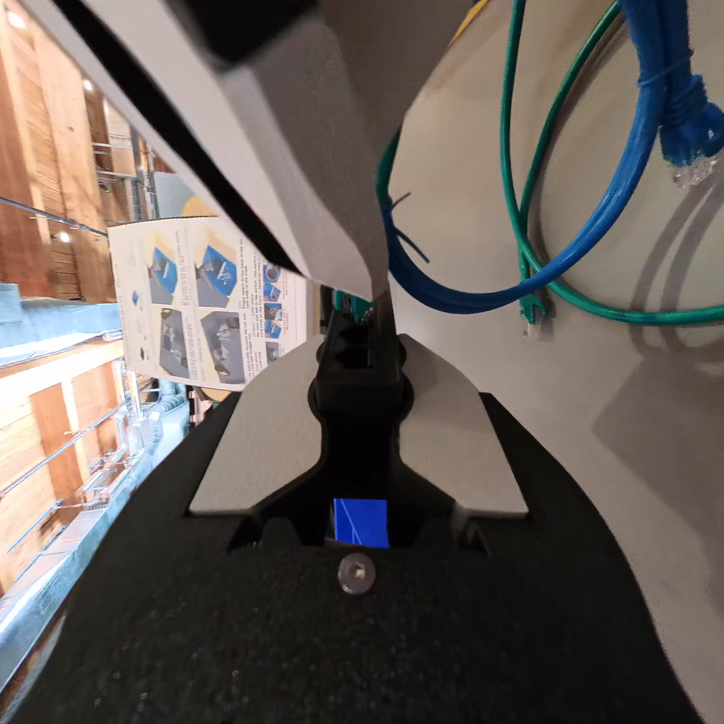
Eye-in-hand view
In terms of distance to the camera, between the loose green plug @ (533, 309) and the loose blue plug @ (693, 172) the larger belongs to the loose green plug.
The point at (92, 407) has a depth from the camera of 439.6 centimeters.
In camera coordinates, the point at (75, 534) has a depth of 317.8 centimeters.
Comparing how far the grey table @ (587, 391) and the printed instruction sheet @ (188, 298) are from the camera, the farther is the printed instruction sheet.
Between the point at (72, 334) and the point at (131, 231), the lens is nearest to the point at (131, 231).
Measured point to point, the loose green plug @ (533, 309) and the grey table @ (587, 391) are 6.2 centimeters apart.
